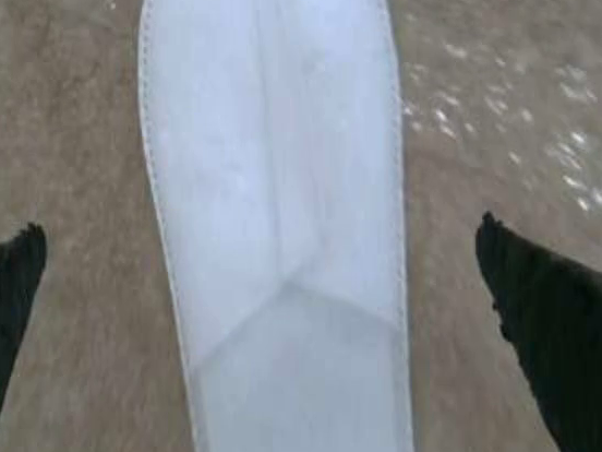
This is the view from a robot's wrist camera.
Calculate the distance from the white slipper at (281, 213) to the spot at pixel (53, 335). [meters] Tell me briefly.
roughly 0.113 m
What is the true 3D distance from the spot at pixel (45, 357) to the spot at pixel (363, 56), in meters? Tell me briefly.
That's roughly 0.173 m.
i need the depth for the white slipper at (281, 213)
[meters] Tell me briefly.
Close to 0.222 m.
